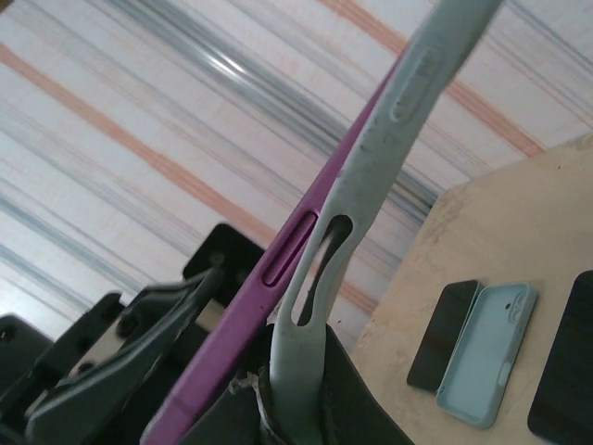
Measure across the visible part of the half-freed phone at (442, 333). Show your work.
Real span ≈ 14.5 cm
Edge pixels: (419, 388), (465, 281)
Apparent span = √((465 - 419)² + (388 - 281)²) = 116 px
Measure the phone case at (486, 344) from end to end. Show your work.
Real span ≈ 15.2 cm
Edge pixels: (461, 419), (507, 284)
Apparent span = √((507 - 461)² + (419 - 284)²) = 143 px
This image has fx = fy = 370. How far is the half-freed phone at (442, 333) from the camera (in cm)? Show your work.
Depth = focal length × real span / apparent span = 370 × 14.5 / 116 = 46.2 cm
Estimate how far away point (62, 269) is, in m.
0.670
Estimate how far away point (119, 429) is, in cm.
12.1
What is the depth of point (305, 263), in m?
0.074
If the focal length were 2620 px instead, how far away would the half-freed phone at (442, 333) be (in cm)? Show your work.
Depth = focal length × real span / apparent span = 2620 × 14.5 / 116 = 327.5 cm
